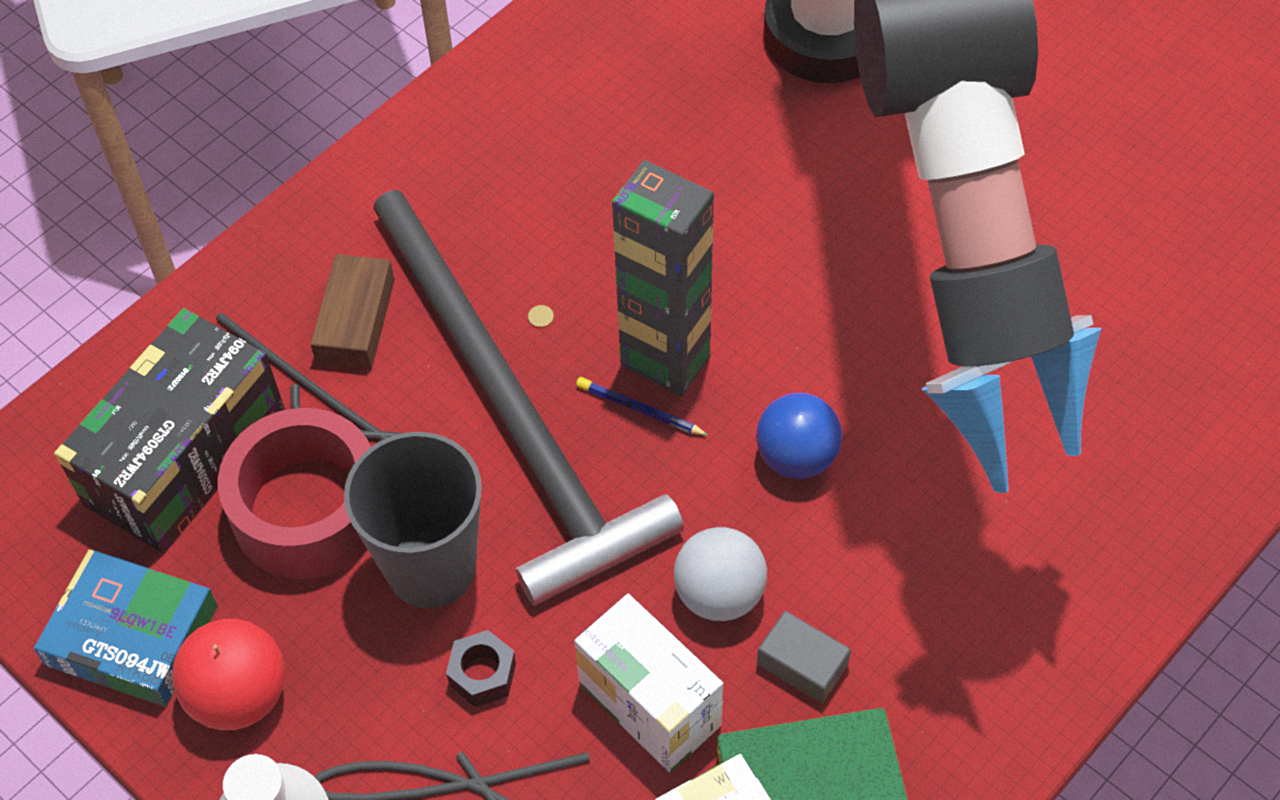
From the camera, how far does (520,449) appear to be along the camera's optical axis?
130.1cm

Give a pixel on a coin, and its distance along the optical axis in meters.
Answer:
(540, 316), 1.374 meters

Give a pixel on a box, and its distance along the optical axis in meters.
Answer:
(168, 429), 1.249 meters

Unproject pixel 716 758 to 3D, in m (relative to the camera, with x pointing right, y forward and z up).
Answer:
(0.047, 1.202, -0.221)

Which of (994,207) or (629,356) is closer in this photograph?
(994,207)

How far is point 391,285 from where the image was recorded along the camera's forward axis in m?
1.386

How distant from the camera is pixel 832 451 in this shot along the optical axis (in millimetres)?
1272

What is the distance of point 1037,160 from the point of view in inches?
56.72

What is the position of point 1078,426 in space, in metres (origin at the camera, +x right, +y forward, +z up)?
(0.246, 1.093, -0.015)

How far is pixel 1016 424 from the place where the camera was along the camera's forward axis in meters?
1.323

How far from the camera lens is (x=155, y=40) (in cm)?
203.7

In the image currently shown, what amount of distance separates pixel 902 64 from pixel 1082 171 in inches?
18.56

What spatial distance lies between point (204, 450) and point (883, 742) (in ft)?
1.551

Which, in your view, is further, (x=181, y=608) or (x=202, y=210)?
(x=202, y=210)

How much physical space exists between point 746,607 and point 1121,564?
0.252 m

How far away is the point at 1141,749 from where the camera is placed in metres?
2.088

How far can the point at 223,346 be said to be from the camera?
128.2 centimetres

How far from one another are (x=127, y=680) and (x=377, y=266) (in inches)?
13.39
